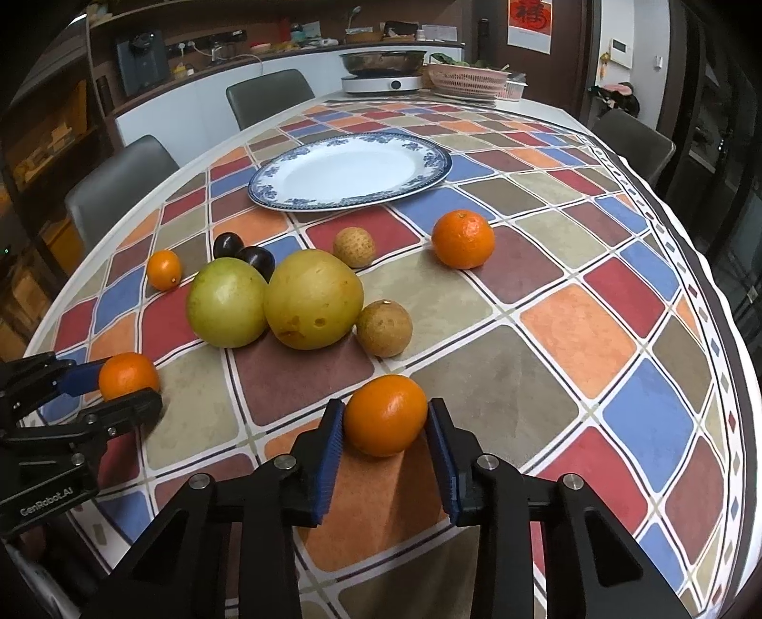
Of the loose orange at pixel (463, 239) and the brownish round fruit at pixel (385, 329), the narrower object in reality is the brownish round fruit.
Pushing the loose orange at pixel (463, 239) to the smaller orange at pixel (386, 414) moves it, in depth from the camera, closer
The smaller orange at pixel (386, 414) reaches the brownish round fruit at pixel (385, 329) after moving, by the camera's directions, 0.1 cm to the left, 3.0 cm up and 3.1 cm forward.
